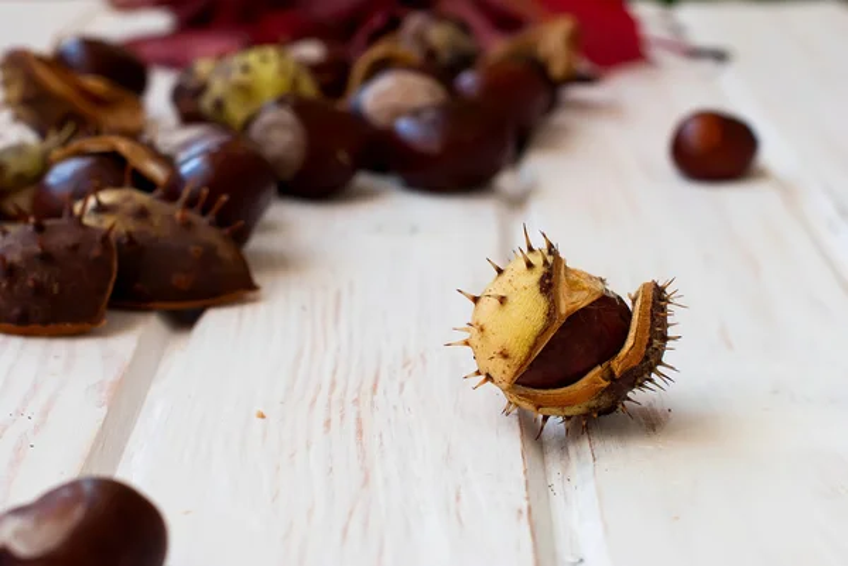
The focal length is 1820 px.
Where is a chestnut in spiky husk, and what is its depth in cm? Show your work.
Position in the image: (564, 336)
Edges: (471, 319), (672, 367)
Span in pixels = √((672 − 471)² + (367 − 319)²) = 207 px
Actual span ≈ 4.2 cm
Depth = focal length × actual span ÷ span in pixels = 1820 × 4.2 ÷ 207 = 36.9 cm
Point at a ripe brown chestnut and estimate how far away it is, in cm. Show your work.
Position in the image: (99, 171)
Edges: (36, 188), (164, 155)
Span in pixels = √((164 − 36)² + (188 − 155)²) = 132 px
Actual span ≈ 3.5 cm
Depth = focal length × actual span ÷ span in pixels = 1820 × 3.5 ÷ 132 = 48.3 cm
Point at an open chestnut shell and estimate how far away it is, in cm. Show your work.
Position in the image: (168, 253)
Edges: (78, 203), (243, 295)
Span in pixels = √((243 − 78)² + (295 − 203)²) = 189 px
Actual span ≈ 4.6 cm
Depth = focal length × actual span ÷ span in pixels = 1820 × 4.6 ÷ 189 = 44.3 cm
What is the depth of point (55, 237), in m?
0.422
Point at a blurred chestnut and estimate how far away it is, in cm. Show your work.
Position in the image: (451, 147)
Edges: (392, 154), (515, 139)
Span in pixels = √((515 − 392)² + (154 − 139)²) = 124 px
Actual span ≈ 3.7 cm
Depth = focal length × actual span ÷ span in pixels = 1820 × 3.7 ÷ 124 = 54.3 cm
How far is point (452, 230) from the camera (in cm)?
51.1
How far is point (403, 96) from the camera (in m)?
0.562
